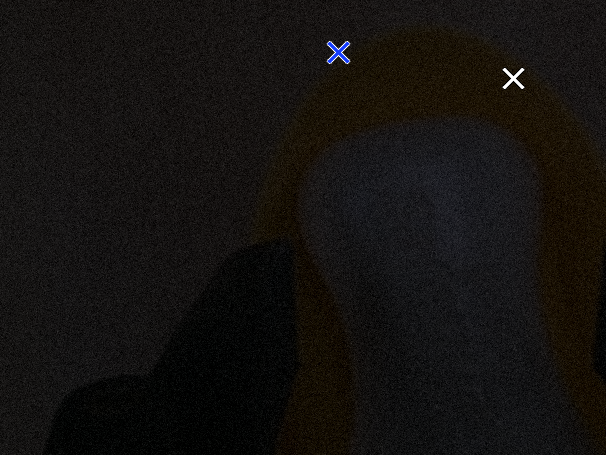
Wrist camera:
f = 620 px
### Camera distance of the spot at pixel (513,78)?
122 mm

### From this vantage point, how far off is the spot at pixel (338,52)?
190 mm

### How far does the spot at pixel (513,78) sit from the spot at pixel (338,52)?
78 mm

